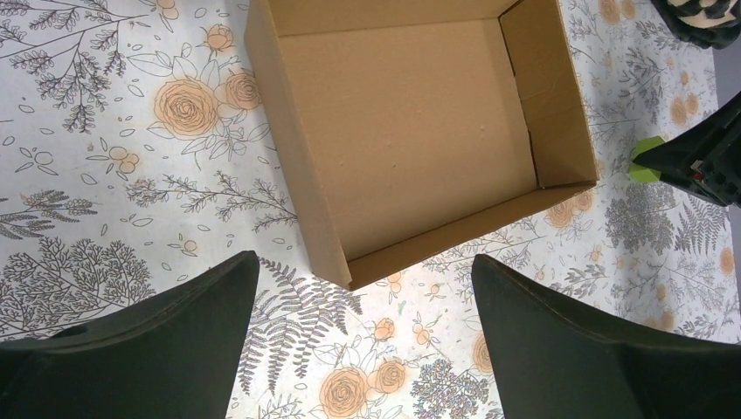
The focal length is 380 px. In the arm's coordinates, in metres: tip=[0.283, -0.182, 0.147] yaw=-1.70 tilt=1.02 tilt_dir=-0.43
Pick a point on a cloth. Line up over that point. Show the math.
Cloth: at (142, 188)
Going straight down, the gripper lands at: (284, 252)
Error right in the image ≈ -0.092 m
Error up in the image ≈ 0.042 m
Image right, in the arm's axes = (cos(yaw), sin(yaw)) = (cos(-1.70), sin(-1.70)) = (-0.129, -0.992)
Image up, in the arm's axes = (-sin(yaw), cos(yaw)) = (0.992, -0.129)
Move = error right × image right + error up × image up = -0.092 × (-0.129, -0.992) + 0.042 × (0.992, -0.129) = (0.054, 0.086) m
Target = tip + move = (0.283, -0.182) + (0.054, 0.086) = (0.337, -0.096) m
Length of the move = √(0.054² + 0.086²) = 0.102 m
Lined up already (within 0.02 m)? 0.102 ≥ 0.02, so no
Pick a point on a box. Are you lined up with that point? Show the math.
Box: at (420, 89)
Going straight down, the gripper lands at: (284, 252)
Error right in the image ≈ 0.116 m
Error up in the image ≈ 0.143 m
Image right, in the arm's axes = (cos(yaw), sin(yaw)) = (cos(-1.70), sin(-1.70)) = (-0.129, -0.992)
Image up, in the arm's axes = (-sin(yaw), cos(yaw)) = (0.992, -0.129)
Move = error right × image right + error up × image up = 0.116 × (-0.129, -0.992) + 0.143 × (0.992, -0.129) = (0.127, -0.134) m
Target = tip + move = (0.283, -0.182) + (0.127, -0.134) = (0.410, -0.316) m
Length of the move = √(0.127² + (-0.134)²) = 0.185 m
Lined up (within 0.02 m)? 0.185 ≥ 0.02, so no
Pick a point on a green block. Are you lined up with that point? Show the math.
Green block: at (644, 175)
Going straight down, the gripper lands at: (284, 252)
Error right in the image ≈ 0.425 m
Error up in the image ≈ 0.090 m
Image right, in the arm's axes = (cos(yaw), sin(yaw)) = (cos(-1.70), sin(-1.70)) = (-0.129, -0.992)
Image up, in the arm's axes = (-sin(yaw), cos(yaw)) = (0.992, -0.129)
Move = error right × image right + error up × image up = 0.425 × (-0.129, -0.992) + 0.090 × (0.992, -0.129) = (0.034, -0.433) m
Target = tip + move = (0.283, -0.182) + (0.034, -0.433) = (0.317, -0.615) m
Length of the move = √(0.034² + (-0.433)²) = 0.434 m
Lined up (within 0.02 m)? 0.434 ≥ 0.02, so no
